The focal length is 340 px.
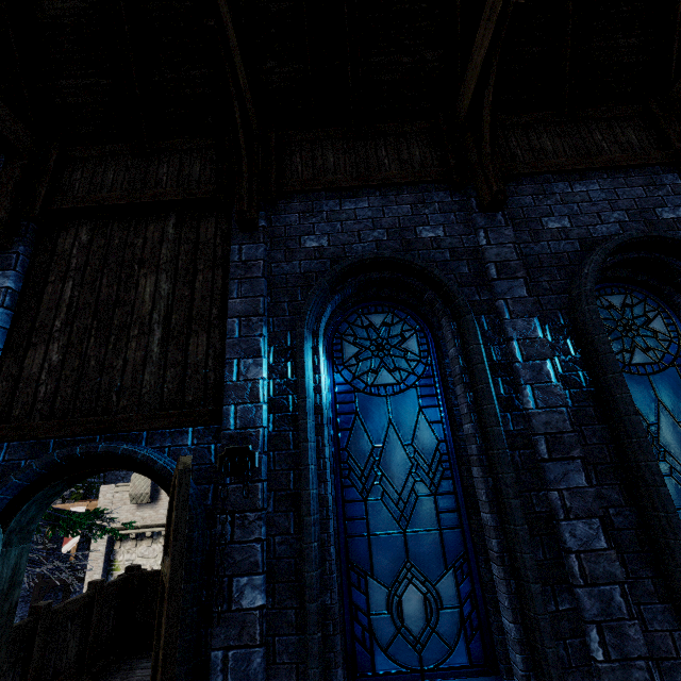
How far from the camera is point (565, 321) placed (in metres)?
3.73

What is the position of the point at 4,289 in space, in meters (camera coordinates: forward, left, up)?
(3.96, 3.91, 0.59)

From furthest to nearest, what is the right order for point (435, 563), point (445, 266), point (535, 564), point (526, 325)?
1. point (445, 266)
2. point (526, 325)
3. point (435, 563)
4. point (535, 564)

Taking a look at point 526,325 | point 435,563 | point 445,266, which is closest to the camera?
point 435,563

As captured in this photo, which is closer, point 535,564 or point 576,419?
point 535,564

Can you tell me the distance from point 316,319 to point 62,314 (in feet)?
9.86

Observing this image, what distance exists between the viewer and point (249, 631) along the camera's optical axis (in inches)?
108

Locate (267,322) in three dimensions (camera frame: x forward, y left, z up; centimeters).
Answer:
(381, 82, 20)

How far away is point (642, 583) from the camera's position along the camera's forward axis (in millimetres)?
2855

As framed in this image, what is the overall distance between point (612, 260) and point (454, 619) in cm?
415

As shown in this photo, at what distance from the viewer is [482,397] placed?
322 cm

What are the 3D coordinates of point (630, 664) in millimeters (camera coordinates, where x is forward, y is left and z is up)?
(2613, -2225, -2487)

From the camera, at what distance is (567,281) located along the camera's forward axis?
12.8 ft

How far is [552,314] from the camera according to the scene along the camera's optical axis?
12.4ft

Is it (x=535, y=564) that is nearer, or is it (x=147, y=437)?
(x=535, y=564)

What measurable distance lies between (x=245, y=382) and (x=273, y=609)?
6.47ft

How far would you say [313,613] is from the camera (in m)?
2.60

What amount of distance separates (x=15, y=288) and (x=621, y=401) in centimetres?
665

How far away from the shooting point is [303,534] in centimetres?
282

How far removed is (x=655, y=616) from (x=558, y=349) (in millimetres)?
2326

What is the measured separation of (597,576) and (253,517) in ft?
9.64

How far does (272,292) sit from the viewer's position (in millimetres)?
3951

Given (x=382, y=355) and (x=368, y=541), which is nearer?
(x=368, y=541)
